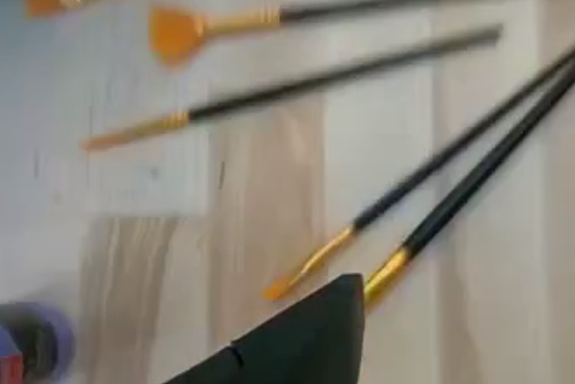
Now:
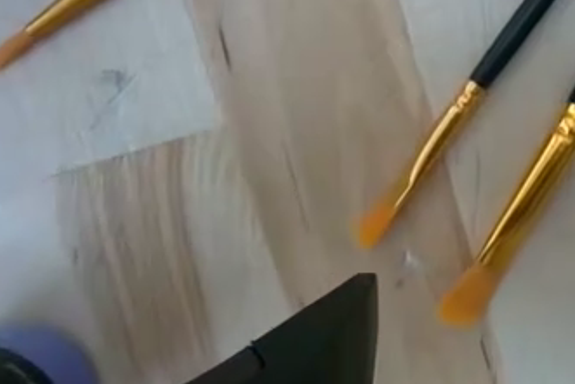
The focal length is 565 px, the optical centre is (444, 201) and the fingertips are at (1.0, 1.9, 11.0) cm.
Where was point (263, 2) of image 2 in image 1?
[250, 156]
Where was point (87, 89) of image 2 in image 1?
[134, 175]
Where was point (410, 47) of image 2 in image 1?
[323, 199]
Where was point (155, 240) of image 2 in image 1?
[140, 270]
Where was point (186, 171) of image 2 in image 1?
[174, 235]
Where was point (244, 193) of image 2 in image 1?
[204, 256]
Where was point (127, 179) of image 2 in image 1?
[137, 231]
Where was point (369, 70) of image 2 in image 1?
[298, 206]
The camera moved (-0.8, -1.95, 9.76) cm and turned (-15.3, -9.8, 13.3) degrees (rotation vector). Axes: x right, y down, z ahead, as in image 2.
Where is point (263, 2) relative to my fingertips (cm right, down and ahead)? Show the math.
In image 1: (250, 156)
Lens distortion: small
With the camera's turn undone = (250, 156) rotated by (15.3, 9.8, -13.3) degrees = (324, 40)
Shift in x = 324 − 263 = 61 px
Pixels from centre = 324 − 444 = -120 px
Depth = (focal length × move right − pixels from centre × move ahead) ÷ shift = (565 × (-0.8) − (-120) × 9.76) ÷ 61 = (-452 − (-1171.2)) ÷ 61 = 719.2 ÷ 61 = 11.8 cm
Right of the camera = (x − centre x) × depth ÷ focal length = (263 − 444) × 11.8 ÷ 565 = -3.8 cm
Down from the camera = (y − centre y) × depth ÷ focal length = (2 − 201) × 11.8 ÷ 565 = -4.2 cm
Offset = (right, down, depth) − fingertips = (-3.8, -4.2, 11.8) − (1.0, 1.9, 11.0) = (-4.8, -6.1, 0.8) cm
If I closed now, would that point be between the fingertips? no
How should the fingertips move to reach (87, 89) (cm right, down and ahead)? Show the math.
In image 1: (134, 175)
Lens distortion: small
With the camera's turn undone = (134, 175) rotated by (15.3, 9.8, -13.3) degrees = (227, 87)
Shift in x = 227 − 87 = 140 px
Pixels from centre = 227 − 444 = -217 px
Depth = (focal length × move right − pixels from centre × move ahead) ÷ shift = (565 × (-0.8) − (-217) × 9.76) ÷ 140 = (-452 − (-2117.92)) ÷ 140 = 1665.92 ÷ 140 = 11.9 cm
Right of the camera = (x − centre x) × depth ÷ focal length = (87 − 444) × 11.9 ÷ 565 = -7.5 cm
Down from the camera = (y − centre y) × depth ÷ focal length = (89 − 201) × 11.9 ÷ 565 = -2.4 cm
Offset = (right, down, depth) − fingertips = (-7.5, -2.4, 11.9) − (1.0, 1.9, 11.0) = (-8.5, -4.3, 0.9) cm
If I closed now, would that point be between the fingertips? no
